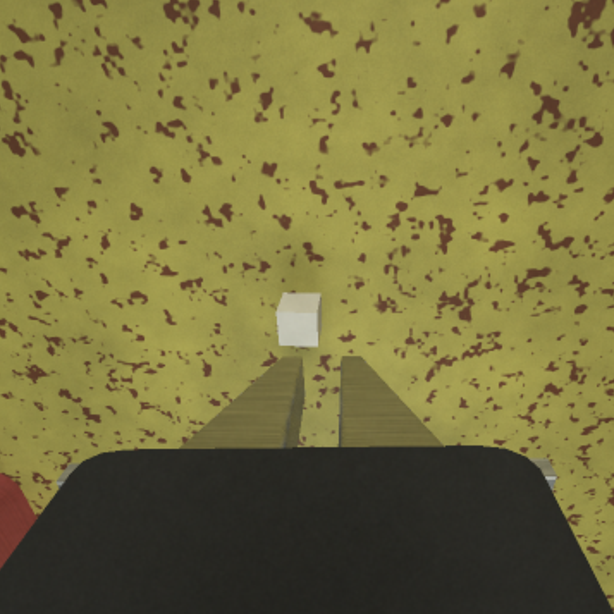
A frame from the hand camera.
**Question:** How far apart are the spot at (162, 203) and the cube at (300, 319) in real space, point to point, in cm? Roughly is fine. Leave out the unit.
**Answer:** 8

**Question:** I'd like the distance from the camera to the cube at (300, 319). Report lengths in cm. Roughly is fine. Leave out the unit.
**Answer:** 20

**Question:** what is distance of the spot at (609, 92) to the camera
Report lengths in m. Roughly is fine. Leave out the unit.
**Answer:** 0.15

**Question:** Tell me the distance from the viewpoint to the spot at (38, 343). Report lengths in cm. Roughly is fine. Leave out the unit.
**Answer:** 26

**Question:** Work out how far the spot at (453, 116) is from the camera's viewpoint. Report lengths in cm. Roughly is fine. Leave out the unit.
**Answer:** 16

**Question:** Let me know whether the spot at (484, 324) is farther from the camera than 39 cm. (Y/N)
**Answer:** N

